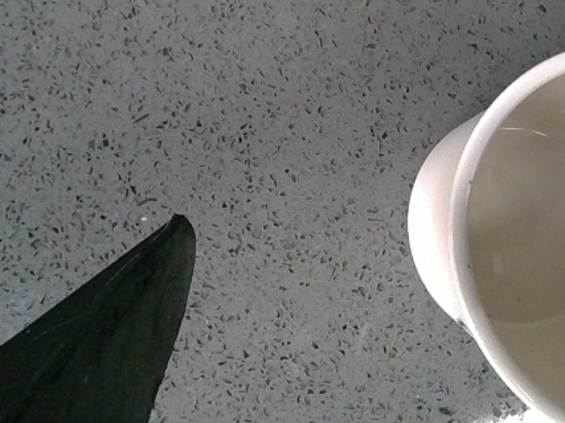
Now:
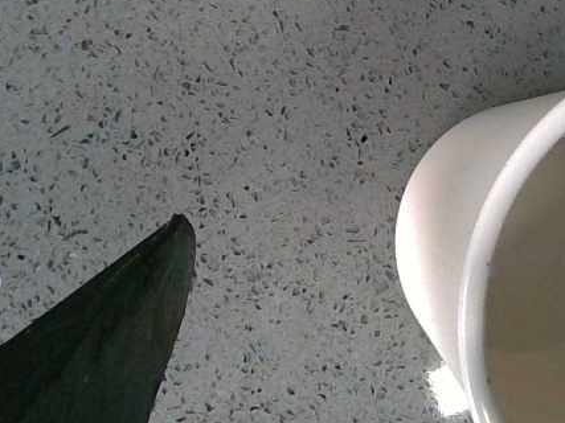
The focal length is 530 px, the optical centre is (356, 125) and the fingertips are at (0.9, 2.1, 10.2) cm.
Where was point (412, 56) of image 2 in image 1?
[426, 70]
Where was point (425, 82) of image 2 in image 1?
[436, 92]
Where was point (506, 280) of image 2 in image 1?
[499, 261]
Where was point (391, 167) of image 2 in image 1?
[406, 159]
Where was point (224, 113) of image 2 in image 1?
[272, 109]
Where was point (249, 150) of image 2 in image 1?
[290, 140]
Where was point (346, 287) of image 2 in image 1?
[365, 258]
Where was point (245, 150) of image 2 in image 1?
[287, 140]
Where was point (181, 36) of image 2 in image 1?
[241, 47]
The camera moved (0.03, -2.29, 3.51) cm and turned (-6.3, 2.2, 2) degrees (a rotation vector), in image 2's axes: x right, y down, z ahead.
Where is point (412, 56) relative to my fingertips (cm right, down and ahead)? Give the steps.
Same point in image 1: (426, 70)
Lens distortion: small
With the camera's turn undone = (426, 70) rotated by (6.3, -2.2, -2) degrees = (403, 8)
Shift in y = 8 − 56 = -48 px
Pixels from centre = 8 − 125 = -117 px
Depth = (focal length × move down − pixels from centre × move ahead) / shift = (530 × (-2.29) − (-117) × 3.51) / (-48) = (-1213.7 − (-410.67)) / (-48) = -803.03 / (-48) = 16.7 cm
Right of the camera = (x − centre x) × depth / focal length = (412 − 356) × 16.7 / 530 = 1.8 cm
Down from the camera = (y − centre y) × depth / focal length = (56 − 125) × 16.7 / 530 = -2.2 cm
Offset = (right, down, depth) − fingertips = (1.8, -2.2, 16.7) − (0.9, 2.1, 10.2) = (0.9, -4.3, 6.5) cm
Between the fingers? no
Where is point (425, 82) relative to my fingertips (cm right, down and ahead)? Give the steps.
Same point in image 1: (436, 92)
Lens distortion: small
With the camera's turn undone = (436, 92) rotated by (6.3, -2.2, -2) degrees = (414, 31)
Shift in y = 31 − 82 = -51 px
Pixels from centre = 31 − 125 = -94 px
Depth = (focal length × move down − pixels from centre × move ahead) / shift = (530 × (-2.29) − (-94) × 3.51) / (-51) = (-1213.7 − (-329.94)) / (-51) = -883.76 / (-51) = 17.3 cm
Right of the camera = (x − centre x) × depth / focal length = (425 − 356) × 17.3 / 530 = 2.3 cm
Down from the camera = (y − centre y) × depth / focal length = (82 − 125) × 17.3 / 530 = -1.4 cm
Offset = (right, down, depth) − fingertips = (2.3, -1.4, 17.3) − (0.9, 2.1, 10.2) = (1.4, -3.5, 7.1) cm
Between the fingers? no
